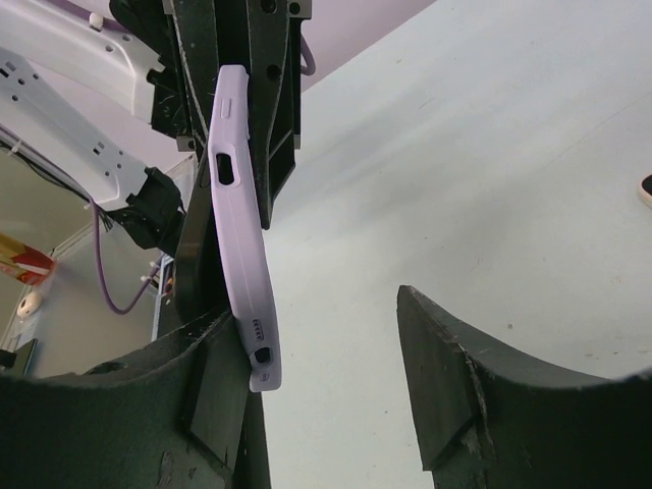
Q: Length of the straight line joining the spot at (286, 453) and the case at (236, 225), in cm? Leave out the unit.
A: 31.1
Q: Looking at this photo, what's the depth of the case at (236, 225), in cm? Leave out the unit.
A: 11.9
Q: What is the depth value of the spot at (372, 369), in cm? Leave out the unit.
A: 36.4
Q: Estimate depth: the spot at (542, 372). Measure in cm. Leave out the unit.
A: 6.9
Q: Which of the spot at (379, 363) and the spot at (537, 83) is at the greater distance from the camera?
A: spot at (537, 83)
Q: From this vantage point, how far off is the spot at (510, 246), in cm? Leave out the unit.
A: 36.1
